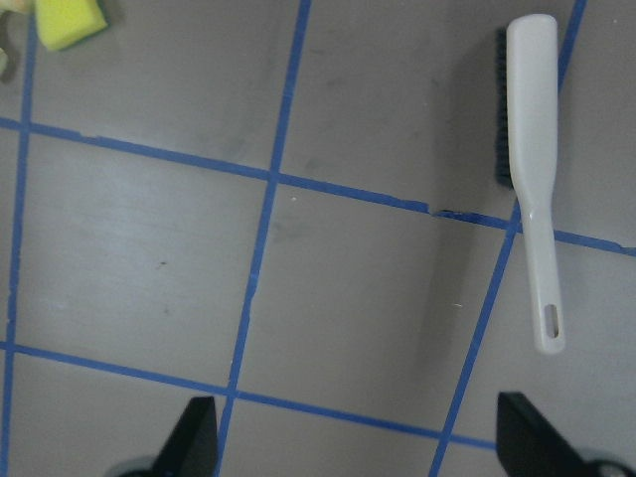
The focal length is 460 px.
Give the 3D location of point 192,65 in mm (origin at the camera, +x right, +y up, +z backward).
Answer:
(-122, 158, -425)

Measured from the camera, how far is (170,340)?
48.8 centimetres

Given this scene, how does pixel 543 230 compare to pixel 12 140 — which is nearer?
pixel 543 230

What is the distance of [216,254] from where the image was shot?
46.5 cm

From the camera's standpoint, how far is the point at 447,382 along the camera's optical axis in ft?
1.602

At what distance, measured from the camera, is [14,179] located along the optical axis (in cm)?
45.4

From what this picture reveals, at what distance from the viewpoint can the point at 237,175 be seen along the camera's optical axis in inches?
17.57

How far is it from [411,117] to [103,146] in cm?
29.6

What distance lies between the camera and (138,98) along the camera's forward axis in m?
0.433

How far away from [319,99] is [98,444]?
0.452 metres

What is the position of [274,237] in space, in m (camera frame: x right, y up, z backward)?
(-0.049, -0.002, -0.459)

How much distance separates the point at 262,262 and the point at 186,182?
10.9 centimetres

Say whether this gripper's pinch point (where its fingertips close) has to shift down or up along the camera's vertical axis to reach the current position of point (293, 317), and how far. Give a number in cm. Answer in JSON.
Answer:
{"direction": "down", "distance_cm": 2.5}

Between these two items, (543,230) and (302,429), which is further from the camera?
(302,429)

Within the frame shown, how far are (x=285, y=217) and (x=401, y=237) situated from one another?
0.117 m

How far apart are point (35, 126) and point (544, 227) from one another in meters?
0.479

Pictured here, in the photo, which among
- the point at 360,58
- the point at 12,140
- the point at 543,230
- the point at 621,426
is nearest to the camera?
the point at 543,230

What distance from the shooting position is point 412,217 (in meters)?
0.450

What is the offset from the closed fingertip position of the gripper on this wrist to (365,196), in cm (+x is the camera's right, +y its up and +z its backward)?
(2.9, 9.8, -28.7)

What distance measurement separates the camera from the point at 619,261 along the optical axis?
45.3cm

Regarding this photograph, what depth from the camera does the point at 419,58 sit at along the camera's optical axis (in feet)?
1.367

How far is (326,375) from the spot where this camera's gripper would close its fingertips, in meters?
0.343

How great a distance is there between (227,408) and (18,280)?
25.8cm

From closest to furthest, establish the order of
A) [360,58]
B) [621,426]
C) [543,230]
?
[543,230] < [360,58] < [621,426]

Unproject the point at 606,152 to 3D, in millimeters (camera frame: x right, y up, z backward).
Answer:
(265, 78, -429)

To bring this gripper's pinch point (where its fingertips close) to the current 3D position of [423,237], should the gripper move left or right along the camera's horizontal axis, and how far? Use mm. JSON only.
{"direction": "right", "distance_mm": 88}

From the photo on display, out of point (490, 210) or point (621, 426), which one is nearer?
point (490, 210)
